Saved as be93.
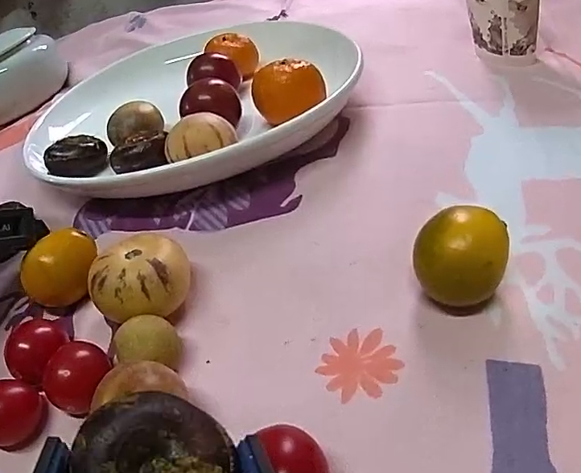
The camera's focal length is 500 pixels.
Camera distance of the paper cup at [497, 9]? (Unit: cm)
32.1 cm
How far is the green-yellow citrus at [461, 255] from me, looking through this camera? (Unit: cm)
17.9 cm
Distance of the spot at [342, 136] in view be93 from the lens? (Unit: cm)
31.1 cm
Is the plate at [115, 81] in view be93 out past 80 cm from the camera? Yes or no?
no
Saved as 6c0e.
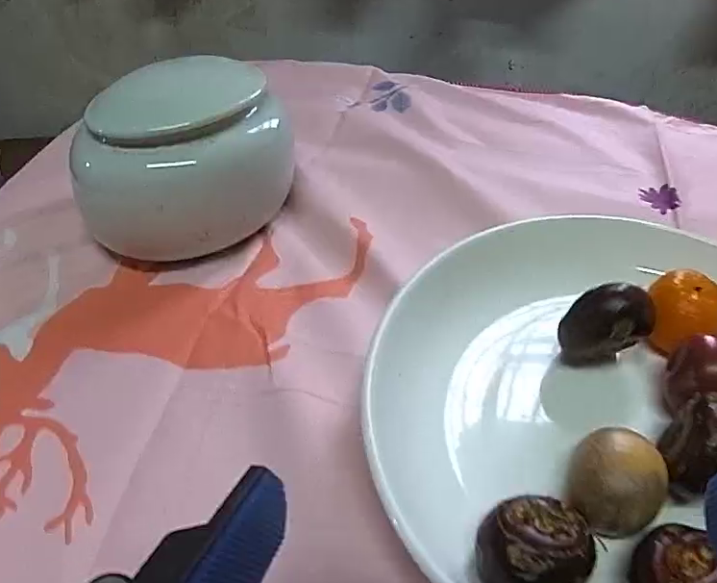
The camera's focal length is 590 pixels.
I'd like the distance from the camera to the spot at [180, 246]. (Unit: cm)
31.2 cm
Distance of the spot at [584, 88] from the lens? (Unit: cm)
88.5 cm
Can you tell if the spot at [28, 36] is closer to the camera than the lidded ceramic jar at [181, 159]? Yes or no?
no
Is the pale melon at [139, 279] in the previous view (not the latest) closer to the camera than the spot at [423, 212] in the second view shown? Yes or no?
yes
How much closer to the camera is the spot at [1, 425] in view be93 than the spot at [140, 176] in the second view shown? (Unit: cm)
12.5 cm
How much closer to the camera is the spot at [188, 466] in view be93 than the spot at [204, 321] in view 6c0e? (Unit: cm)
19.1 cm
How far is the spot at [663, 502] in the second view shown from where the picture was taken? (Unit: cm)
18.0 cm
